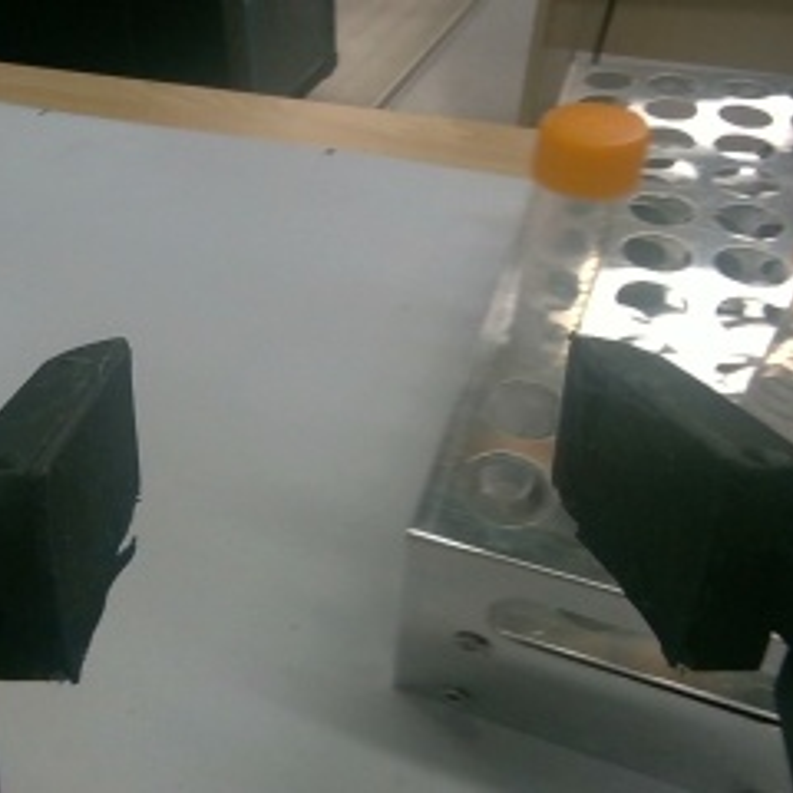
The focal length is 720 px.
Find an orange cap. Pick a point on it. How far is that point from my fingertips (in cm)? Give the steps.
Where the fingertips would meet: pixel (353, 438), depth ~ 11.2 cm
Orange cap: pixel (593, 140), depth ~ 13.4 cm
Ahead = object depth - fingertip depth = 13.4 - 11.2 = 2.2 cm
Right of the fingertips ~ 4.7 cm
Down from the fingertips ~ -5.4 cm
Distance = sqrt(ahead**2 + right**2 + down**2) = sqrt(2.2**2 + 4.7**2 + (-5.4)**2) = 7.5 cm
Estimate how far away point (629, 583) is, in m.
0.09
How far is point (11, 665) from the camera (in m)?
0.07
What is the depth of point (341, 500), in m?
0.23
